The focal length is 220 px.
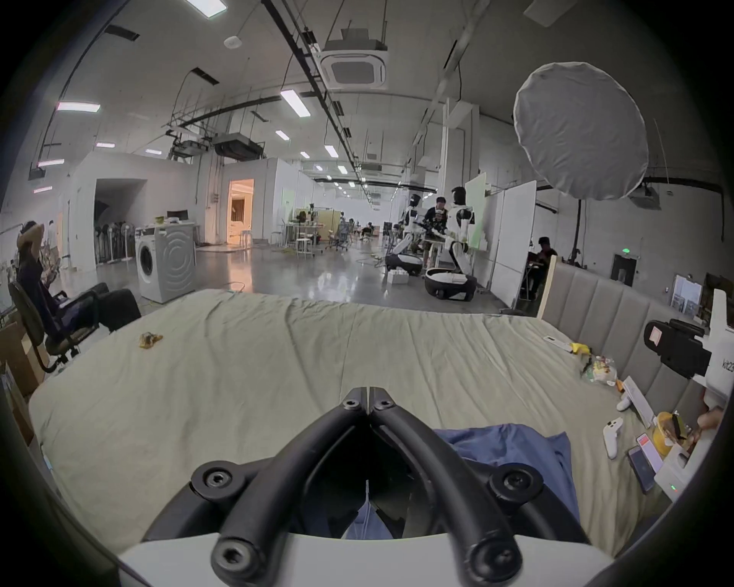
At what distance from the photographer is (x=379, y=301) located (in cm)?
267.1

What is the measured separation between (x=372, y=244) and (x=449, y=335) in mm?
6193

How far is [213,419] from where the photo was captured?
304 millimetres

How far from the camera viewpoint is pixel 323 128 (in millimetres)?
5608

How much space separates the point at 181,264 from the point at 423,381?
2652 mm

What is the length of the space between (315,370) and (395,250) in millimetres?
3813

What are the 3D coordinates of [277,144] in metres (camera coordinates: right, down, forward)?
(-3.105, -5.209, 5.953)

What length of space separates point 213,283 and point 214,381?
10.197 ft

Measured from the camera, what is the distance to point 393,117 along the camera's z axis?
529.1 centimetres

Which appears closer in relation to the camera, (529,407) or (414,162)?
(529,407)

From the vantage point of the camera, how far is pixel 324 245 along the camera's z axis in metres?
6.49

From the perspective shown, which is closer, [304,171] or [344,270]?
[344,270]

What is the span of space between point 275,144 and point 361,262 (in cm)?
544.8

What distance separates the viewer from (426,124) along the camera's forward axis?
17.012 ft

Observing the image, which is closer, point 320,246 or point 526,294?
point 526,294

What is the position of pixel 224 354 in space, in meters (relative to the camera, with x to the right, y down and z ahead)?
(-0.393, 0.167, 0.506)

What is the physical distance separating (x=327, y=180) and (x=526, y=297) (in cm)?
667.3

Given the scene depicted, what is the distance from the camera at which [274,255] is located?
508.8cm

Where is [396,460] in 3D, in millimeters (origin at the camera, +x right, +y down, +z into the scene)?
(12, 66, 70)

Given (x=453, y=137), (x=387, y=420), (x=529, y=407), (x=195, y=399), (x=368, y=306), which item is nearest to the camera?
(x=387, y=420)

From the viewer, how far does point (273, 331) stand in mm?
672

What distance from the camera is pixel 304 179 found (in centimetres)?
673.0

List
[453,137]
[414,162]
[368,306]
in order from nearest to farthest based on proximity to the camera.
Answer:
[368,306]
[453,137]
[414,162]
